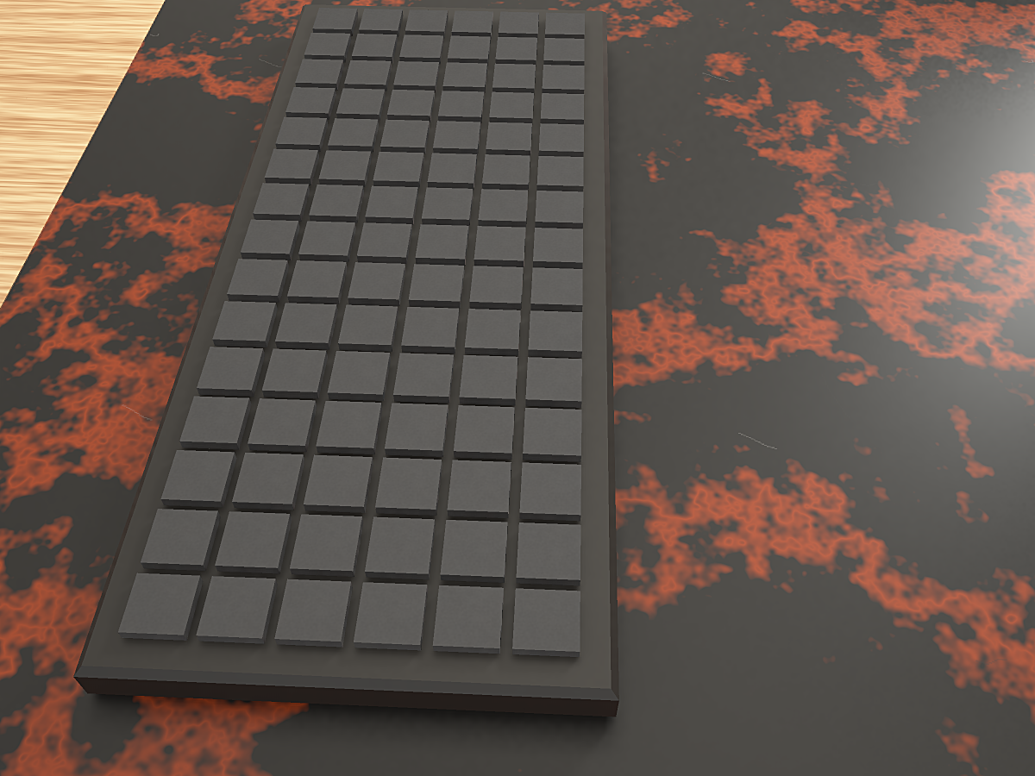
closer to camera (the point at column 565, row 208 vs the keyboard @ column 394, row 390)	the keyboard @ column 394, row 390
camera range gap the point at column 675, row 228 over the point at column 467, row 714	112 mm
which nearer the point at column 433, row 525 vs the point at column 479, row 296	the point at column 433, row 525
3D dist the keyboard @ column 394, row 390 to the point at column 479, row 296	45 mm
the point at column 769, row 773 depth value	236 mm
